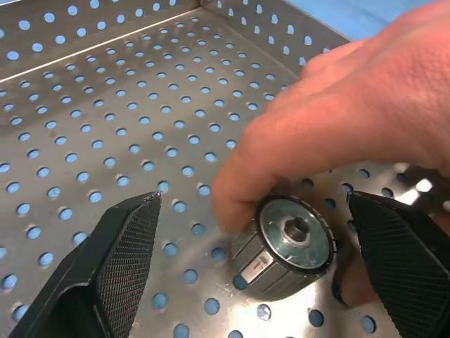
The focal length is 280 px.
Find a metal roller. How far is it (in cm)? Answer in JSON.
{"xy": [285, 251], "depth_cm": 10.7}
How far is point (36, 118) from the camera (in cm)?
18.0
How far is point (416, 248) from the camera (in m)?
0.066
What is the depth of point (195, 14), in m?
0.255
